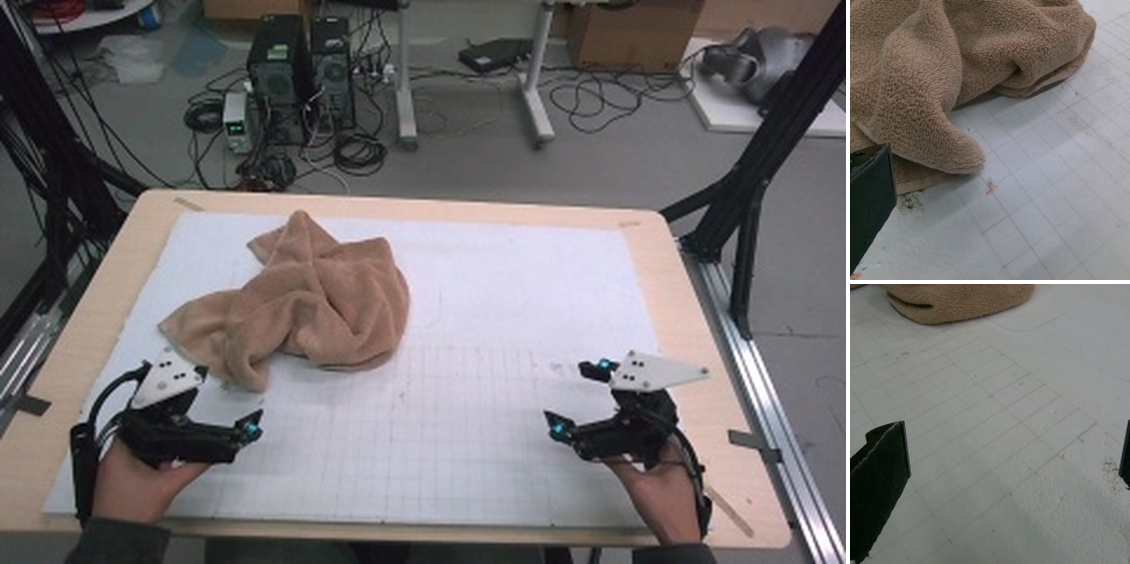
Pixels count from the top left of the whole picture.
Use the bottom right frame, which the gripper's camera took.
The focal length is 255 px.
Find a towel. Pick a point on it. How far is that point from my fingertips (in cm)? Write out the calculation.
Where the fingertips would meet: pixel (1007, 438), depth ≈ 11.2 cm
Towel: pixel (962, 298), depth ≈ 29.2 cm
Forward = object depth - fingertip depth = 29.2 - 11.2 = 18.0 cm
Right of the fingertips ≈ -3.7 cm
Down from the fingertips ≈ -15.1 cm
Total distance = sqrt(forward^2 + right^2 + down^2) = sqrt(18.0^2 + (-3.7)^2 + (-15.1)^2) = 23.8 cm
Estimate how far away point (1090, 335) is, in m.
0.28
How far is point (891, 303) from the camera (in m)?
0.32
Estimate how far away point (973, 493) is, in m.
0.17
